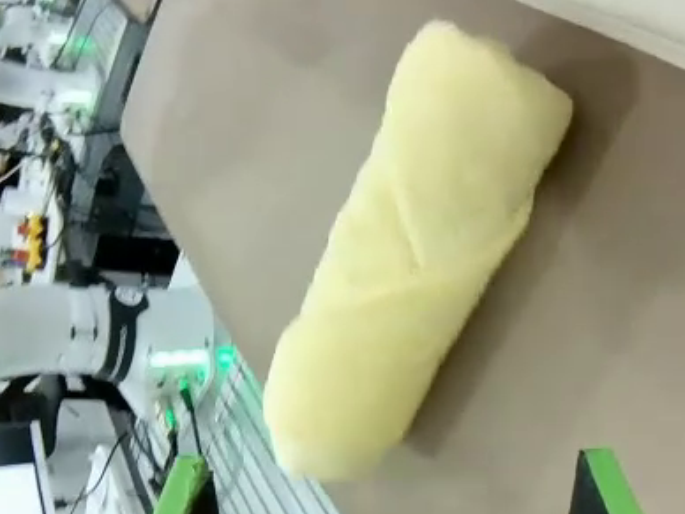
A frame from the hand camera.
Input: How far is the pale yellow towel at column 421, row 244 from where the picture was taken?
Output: 26.8cm
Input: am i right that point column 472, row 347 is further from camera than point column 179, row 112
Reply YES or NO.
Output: NO
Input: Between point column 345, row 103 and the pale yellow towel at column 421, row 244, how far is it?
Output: 19.2cm
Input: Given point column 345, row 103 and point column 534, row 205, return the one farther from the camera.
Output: point column 345, row 103
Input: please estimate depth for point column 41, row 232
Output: 188.3cm
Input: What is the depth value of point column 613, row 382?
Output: 24.6cm
